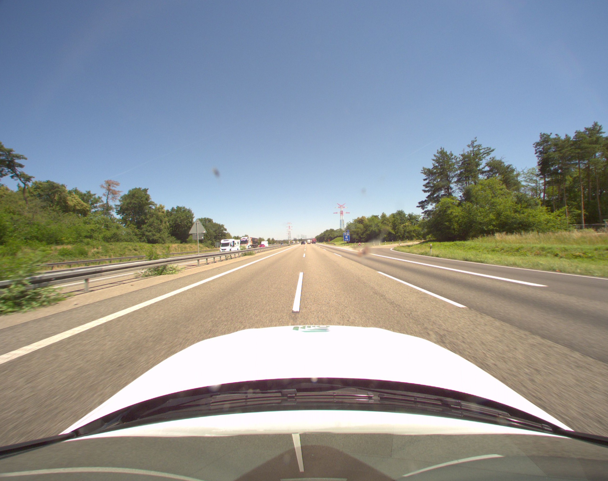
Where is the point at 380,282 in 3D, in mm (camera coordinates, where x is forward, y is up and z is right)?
(8269, -1543, 2629)

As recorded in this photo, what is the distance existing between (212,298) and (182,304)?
2.61ft

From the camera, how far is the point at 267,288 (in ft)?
24.2

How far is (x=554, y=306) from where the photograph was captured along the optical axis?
197 inches

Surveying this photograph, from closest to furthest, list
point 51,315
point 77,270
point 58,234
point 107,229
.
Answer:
1. point 51,315
2. point 77,270
3. point 58,234
4. point 107,229

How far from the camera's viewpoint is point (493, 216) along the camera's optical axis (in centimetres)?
3153

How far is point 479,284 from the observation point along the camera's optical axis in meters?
7.49

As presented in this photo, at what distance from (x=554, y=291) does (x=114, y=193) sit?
91.8 meters

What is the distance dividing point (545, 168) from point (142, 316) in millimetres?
59520

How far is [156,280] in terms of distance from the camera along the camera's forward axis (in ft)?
30.8

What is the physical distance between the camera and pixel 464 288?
6.93m

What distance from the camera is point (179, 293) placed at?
22.9 feet

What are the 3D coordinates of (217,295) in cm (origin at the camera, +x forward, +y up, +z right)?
(658, -160, -262)

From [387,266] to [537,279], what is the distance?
6.10m

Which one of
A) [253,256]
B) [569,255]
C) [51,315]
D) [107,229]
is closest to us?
[51,315]

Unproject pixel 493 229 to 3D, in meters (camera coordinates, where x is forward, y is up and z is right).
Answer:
(32.17, 1.31, 26.25)

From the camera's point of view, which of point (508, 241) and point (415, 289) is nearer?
point (415, 289)

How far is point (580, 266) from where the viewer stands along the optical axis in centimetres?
1045

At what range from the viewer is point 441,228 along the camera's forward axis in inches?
1731

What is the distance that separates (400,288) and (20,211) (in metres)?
59.8

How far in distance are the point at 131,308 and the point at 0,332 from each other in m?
1.82

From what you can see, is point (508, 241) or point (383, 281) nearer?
point (383, 281)

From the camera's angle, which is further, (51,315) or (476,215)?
(476,215)
